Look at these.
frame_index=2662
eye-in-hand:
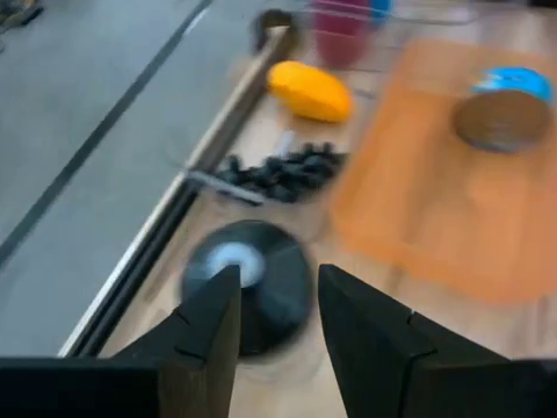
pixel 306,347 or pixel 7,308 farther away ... Pixel 7,308.
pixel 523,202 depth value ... 398 mm.
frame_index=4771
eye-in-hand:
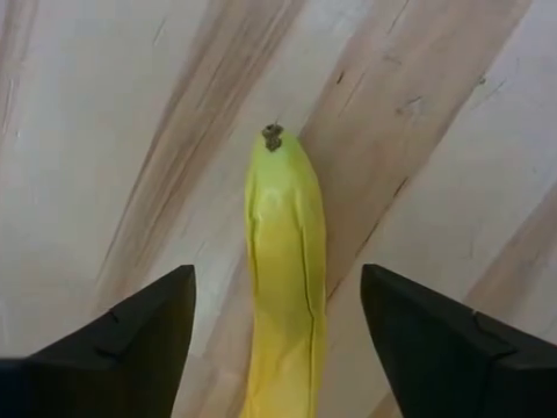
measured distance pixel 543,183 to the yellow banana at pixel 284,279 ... 99 mm.
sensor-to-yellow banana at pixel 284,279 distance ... 109 mm.
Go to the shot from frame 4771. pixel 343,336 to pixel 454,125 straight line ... 89 mm.
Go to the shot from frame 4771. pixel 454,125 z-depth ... 129 mm.
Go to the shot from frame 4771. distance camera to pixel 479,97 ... 127 mm.
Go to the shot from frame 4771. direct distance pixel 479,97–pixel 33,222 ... 162 mm.
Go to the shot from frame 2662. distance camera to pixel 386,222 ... 403 mm.
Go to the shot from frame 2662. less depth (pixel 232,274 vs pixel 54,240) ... Pixel 232,274.
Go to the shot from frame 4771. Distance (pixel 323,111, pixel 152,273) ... 87 mm.
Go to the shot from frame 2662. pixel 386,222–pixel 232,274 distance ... 331 mm.
